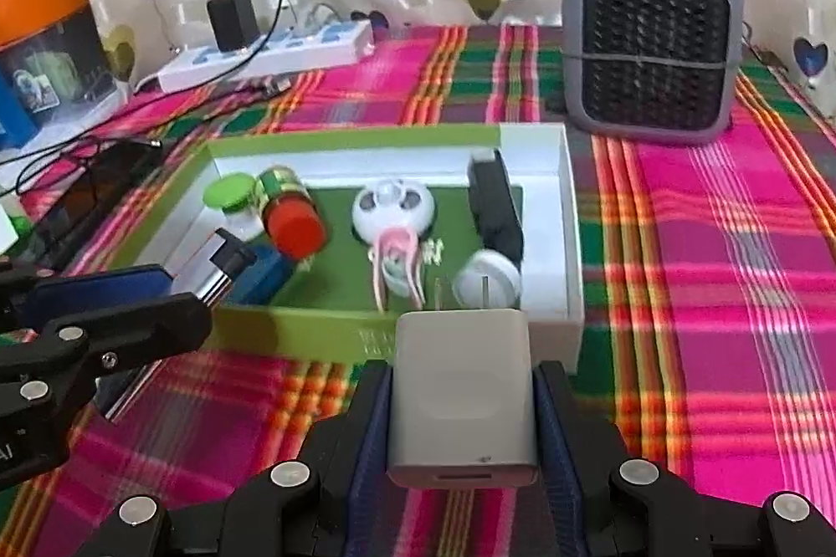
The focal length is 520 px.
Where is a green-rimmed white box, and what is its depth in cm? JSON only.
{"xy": [333, 162], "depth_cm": 32.0}
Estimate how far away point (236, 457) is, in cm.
18.6
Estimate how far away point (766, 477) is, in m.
0.16
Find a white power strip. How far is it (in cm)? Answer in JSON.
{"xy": [346, 41], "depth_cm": 47.8}
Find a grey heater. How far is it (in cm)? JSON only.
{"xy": [653, 18], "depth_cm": 27.2}
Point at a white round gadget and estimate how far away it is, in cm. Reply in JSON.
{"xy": [388, 203], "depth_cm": 27.0}
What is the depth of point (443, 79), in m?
0.44
